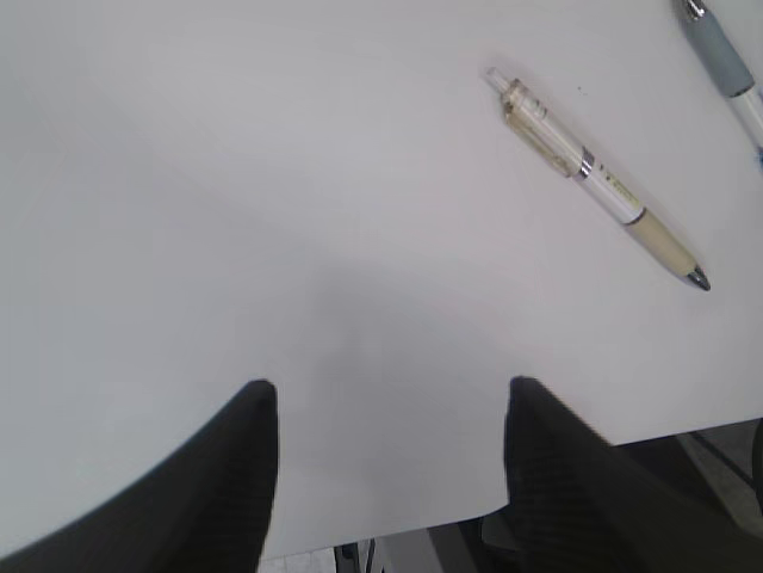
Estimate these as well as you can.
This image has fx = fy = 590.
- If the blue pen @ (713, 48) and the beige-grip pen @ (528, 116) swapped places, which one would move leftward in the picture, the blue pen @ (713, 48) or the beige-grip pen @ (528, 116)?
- the blue pen
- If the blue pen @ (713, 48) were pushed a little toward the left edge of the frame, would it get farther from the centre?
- no
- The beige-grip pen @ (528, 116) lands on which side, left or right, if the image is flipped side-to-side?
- left
